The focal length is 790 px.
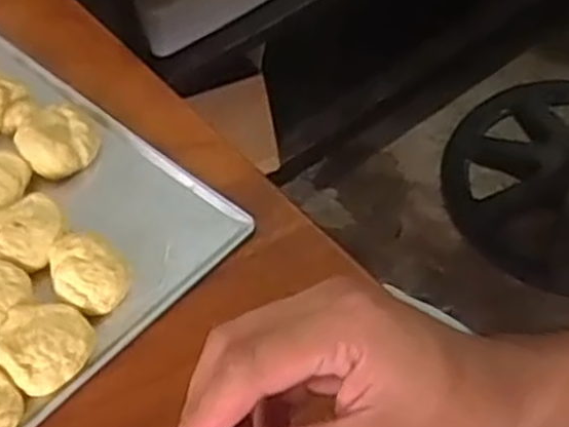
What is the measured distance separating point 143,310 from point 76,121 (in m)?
0.141

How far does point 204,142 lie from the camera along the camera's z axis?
53.3 cm

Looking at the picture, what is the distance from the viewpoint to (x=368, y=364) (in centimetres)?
28.8

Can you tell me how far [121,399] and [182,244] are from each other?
0.105 metres

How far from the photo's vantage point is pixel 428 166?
1.488m

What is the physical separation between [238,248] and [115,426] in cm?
13.0

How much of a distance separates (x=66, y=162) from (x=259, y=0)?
623mm

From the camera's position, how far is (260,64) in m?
1.148

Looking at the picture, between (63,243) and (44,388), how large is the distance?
0.084m

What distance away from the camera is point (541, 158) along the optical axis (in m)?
1.467

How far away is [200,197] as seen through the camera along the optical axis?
503 millimetres

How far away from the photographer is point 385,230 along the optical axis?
4.613 feet

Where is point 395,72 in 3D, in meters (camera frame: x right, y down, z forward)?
(0.199, -0.246, 1.434)

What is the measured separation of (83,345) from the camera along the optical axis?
0.427 metres

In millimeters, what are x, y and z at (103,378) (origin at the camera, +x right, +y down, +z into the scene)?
(-98, 89, 423)

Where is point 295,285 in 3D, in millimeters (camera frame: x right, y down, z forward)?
(7, 44, 470)

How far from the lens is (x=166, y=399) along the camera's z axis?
424 millimetres
